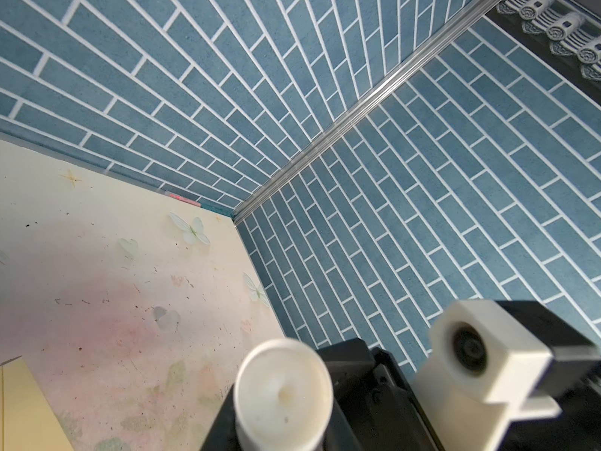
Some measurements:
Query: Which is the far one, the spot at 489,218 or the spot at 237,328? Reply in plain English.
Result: the spot at 489,218
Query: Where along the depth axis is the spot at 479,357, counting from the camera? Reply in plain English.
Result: Around 0.109 m.
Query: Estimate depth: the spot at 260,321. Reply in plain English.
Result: Around 0.631 m.
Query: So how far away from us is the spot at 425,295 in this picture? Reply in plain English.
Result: 0.644 m or so.
